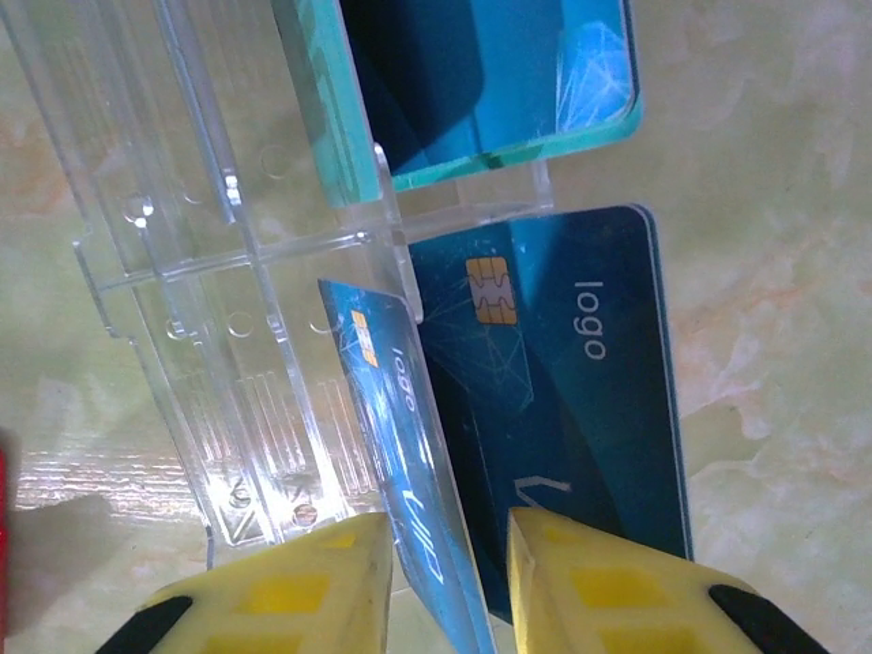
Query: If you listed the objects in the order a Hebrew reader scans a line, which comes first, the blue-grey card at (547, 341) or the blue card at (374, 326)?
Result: the blue-grey card
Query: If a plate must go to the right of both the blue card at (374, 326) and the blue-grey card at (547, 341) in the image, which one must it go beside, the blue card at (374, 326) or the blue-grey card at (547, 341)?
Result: the blue-grey card
